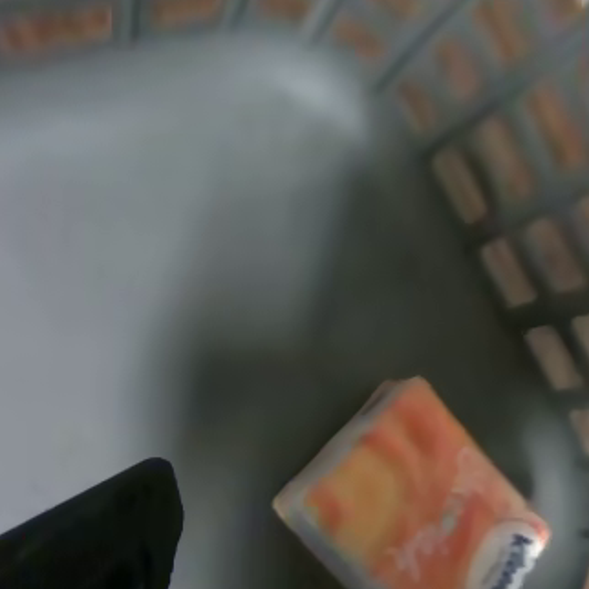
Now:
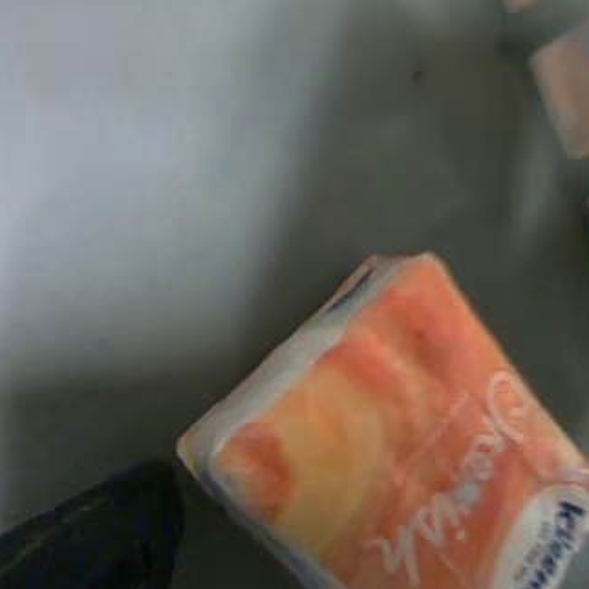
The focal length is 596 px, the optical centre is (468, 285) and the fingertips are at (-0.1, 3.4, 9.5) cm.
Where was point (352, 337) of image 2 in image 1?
[375, 428]
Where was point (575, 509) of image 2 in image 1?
[525, 540]
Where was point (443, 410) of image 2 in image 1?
[430, 472]
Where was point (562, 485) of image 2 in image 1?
[513, 522]
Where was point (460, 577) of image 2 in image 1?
[445, 577]
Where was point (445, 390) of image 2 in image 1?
[431, 459]
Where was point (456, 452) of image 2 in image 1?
[439, 498]
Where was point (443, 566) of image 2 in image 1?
[434, 570]
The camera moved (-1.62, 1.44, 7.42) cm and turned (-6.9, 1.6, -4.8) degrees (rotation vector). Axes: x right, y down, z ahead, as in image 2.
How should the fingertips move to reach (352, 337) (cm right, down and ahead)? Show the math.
Same point in image 1: (375, 428)
Lens distortion: small
With the camera's turn undone = (375, 428) rotated by (6.9, -1.6, 4.8) degrees = (351, 346)
Shift in y = 346 − 337 = 9 px, too small to triangulate
Estimated depth ≈ 9.7 cm
Right of the camera = (x − centre x) × depth / focal length = (352 − 468) × 9.7 / 596 = -1.9 cm
Down from the camera = (y − centre y) × depth / focal length = (337 − 285) × 9.7 / 596 = 0.8 cm
Offset = (right, down, depth) − fingertips = (-1.9, 0.8, 9.7) − (-0.1, 3.4, 9.5) = (-1.8, -2.6, 0.2) cm
Would closing now pinch that exact spot? no
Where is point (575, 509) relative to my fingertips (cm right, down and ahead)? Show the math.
Same point in image 1: (525, 540)
Lens distortion: small
With the camera's turn undone = (525, 540) rotated by (6.9, -1.6, 4.8) degrees = (489, 462)
Shift in x = 489 − 575 = -86 px
Pixels from centre = 489 − 468 = 21 px
Depth = (focal length × move right − pixels from centre × move ahead) / shift = (596 × (-1.62) − 21 × 7.42) / (-86) = (-965.52 − 155.82) / (-86) = -1121.34 / (-86) = 13.0 cm
Right of the camera = (x − centre x) × depth / focal length = (575 − 468) × 13.0 / 596 = 2.3 cm
Down from the camera = (y − centre y) × depth / focal length = (509 − 285) × 13.0 / 596 = 4.9 cm
Offset = (right, down, depth) − fingertips = (2.3, 4.9, 13.0) − (-0.1, 3.4, 9.5) = (2.4, 1.5, 3.5) cm
Would closing now pinch that exact spot? no
